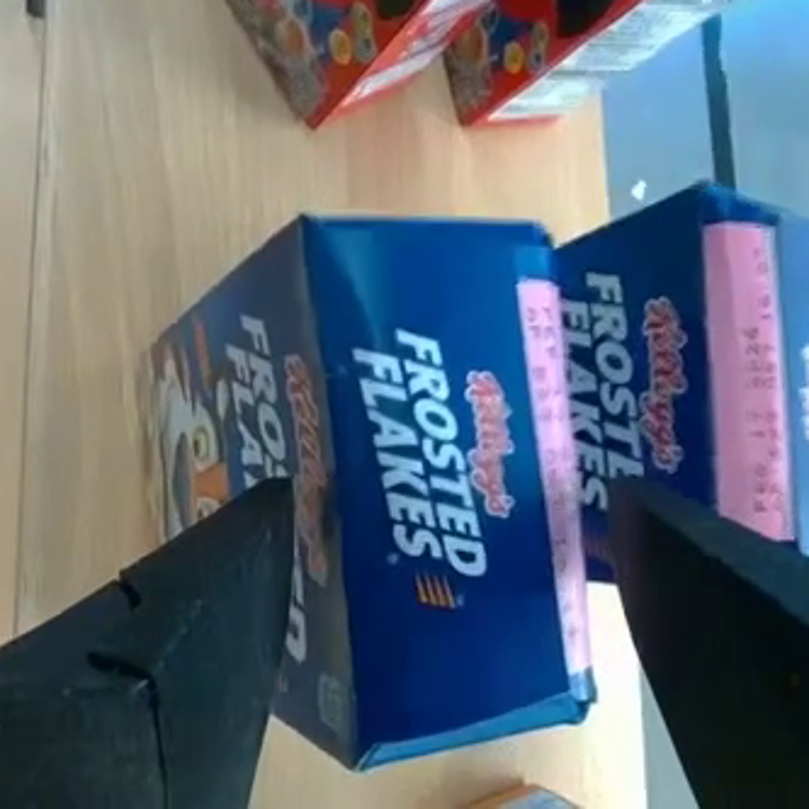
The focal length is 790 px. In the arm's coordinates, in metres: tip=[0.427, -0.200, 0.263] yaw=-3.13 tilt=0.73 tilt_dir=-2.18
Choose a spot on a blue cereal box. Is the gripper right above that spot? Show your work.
Blue cereal box: pixel (409, 482)
Going straight down, the gripper lands at: (463, 505)
Error right in the picture ≈ -0.011 m
Error up in the picture ≈ 0.003 m
Picture right, in the arm's axes = (cos(yaw), sin(yaw)) = (cos(-3.13), sin(-3.13)) = (-1.000, -0.012)
Picture up, in the arm's axes = (-sin(yaw), cos(yaw)) = (0.012, -1.000)
Move = error right × picture right + error up × picture up = -0.011 × (-1.000, -0.012) + 0.003 × (0.012, -1.000) = (0.011, -0.003) m
Target = tip + move = (0.427, -0.200) + (0.011, -0.003) = (0.438, -0.203) m
Length of the move = √(0.011² + (-0.003)²) = 0.011 m
Lined up (within 0.02 m)? 0.011 < 0.02, so yes
